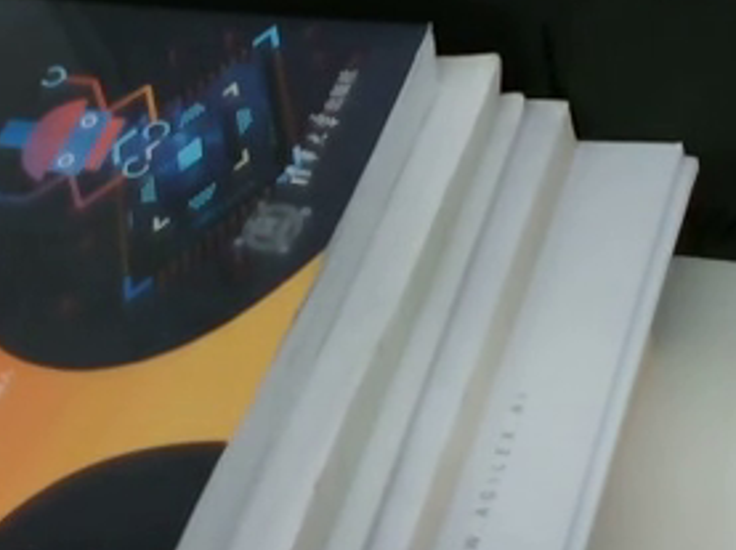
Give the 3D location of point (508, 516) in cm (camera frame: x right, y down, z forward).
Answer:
(3.0, 5.1, 33.9)

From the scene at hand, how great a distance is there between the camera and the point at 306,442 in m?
0.319

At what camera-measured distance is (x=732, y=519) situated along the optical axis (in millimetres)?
378

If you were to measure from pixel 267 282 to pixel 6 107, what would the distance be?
94 mm

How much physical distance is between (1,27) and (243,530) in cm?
16.3

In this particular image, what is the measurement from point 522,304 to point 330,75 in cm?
6.9

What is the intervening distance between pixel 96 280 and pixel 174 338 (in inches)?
1.06

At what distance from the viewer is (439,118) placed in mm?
375

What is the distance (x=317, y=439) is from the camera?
32.0cm

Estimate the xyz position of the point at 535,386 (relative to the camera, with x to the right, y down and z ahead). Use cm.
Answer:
(3.8, 2.5, 36.2)

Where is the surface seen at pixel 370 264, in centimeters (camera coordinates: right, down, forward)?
(0.1, -0.2, 34.7)

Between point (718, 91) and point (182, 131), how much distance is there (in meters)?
0.127

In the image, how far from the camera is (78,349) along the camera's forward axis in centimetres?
33.0

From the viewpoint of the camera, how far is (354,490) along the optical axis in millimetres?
327

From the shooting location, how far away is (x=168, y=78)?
0.383 meters

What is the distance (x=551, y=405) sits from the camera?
35.7cm

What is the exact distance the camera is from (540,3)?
38.3cm

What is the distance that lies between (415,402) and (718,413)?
0.317 feet
